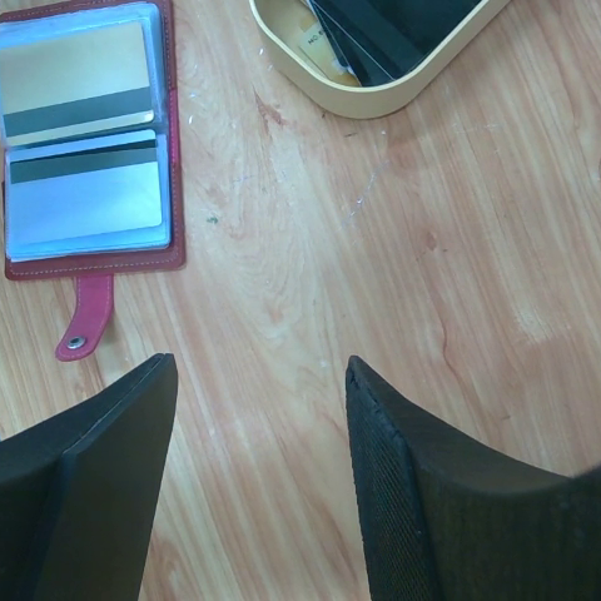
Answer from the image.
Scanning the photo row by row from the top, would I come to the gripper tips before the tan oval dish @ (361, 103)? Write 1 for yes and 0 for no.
0
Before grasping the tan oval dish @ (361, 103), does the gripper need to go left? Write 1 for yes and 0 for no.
0
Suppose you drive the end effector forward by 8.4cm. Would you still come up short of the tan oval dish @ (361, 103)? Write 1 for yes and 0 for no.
1
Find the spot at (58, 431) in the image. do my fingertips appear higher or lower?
higher
